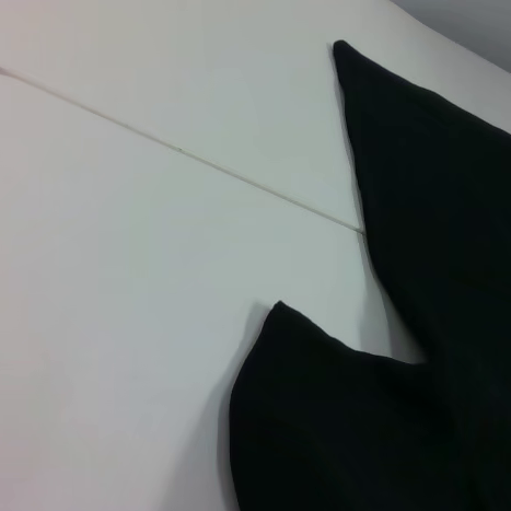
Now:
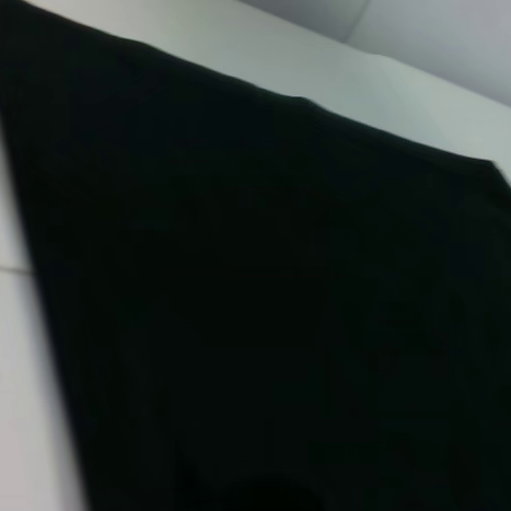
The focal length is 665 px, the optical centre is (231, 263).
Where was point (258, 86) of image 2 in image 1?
out of view
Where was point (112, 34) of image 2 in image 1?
[413, 83]
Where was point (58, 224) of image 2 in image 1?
[413, 221]
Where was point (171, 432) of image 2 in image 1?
[510, 372]
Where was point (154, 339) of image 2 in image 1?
[487, 312]
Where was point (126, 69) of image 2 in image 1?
[427, 112]
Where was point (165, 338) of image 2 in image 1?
[493, 313]
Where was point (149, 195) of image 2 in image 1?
[461, 211]
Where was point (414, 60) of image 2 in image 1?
out of view
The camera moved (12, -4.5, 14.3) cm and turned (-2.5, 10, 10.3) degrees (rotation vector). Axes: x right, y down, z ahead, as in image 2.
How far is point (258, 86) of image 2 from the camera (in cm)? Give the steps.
Match in image 1: out of view, so can't triangulate
Depth by eye ~ 60.0 cm
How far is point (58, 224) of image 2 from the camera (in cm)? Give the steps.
Match in image 1: (413, 221)
Lens distortion: small
Corrected for the turn = (413, 221) rotated by (2.5, -10, -10.3) degrees = (281, 173)
Parallax in x = 281 - 58 = 223 px
Pixels from centre = 281 - 231 = 50 px
Depth = (focal length * move right - pixels from centre * move ahead) / parallax = (665 * 12 - 50 * 14.3) / 223 = (7980 - 715) / 223 = 7265 / 223 = 32.6 cm
